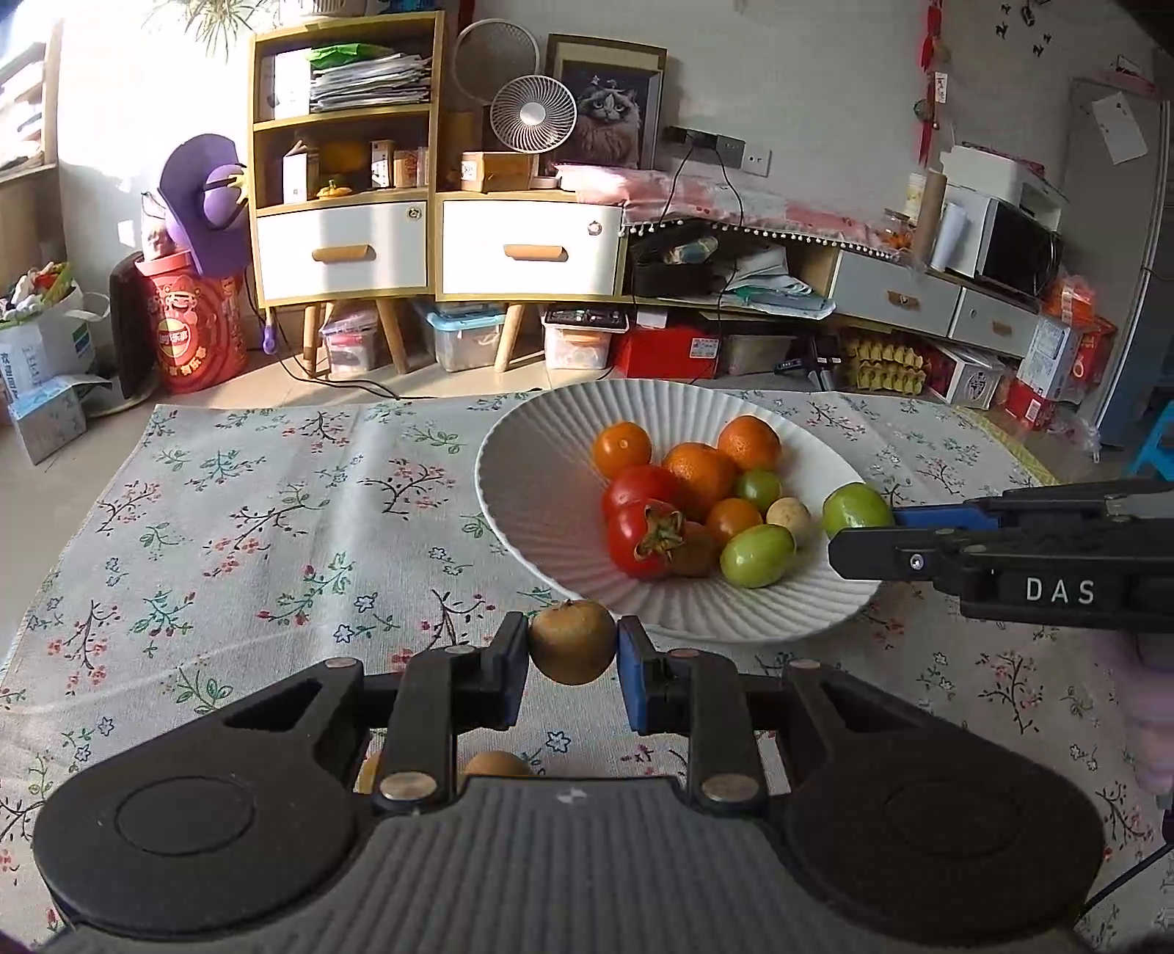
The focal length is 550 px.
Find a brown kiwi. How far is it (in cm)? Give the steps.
Position in the image: (573, 641)
Endpoints: (572, 601), (572, 685)
Span in pixels = 685 - 601 = 84 px
True span ≈ 2.2 cm
Distance from the camera = focal length × true span / span in pixels = 550 × 2.2 / 84 = 14.4 cm
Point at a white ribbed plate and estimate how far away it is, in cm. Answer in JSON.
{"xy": [544, 485], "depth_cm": 26.8}
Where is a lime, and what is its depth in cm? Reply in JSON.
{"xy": [855, 511], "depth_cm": 17.6}
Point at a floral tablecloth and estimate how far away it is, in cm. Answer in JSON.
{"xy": [257, 514], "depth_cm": 26.6}
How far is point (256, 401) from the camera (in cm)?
101.2
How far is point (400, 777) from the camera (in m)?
0.06
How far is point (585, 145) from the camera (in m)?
1.08
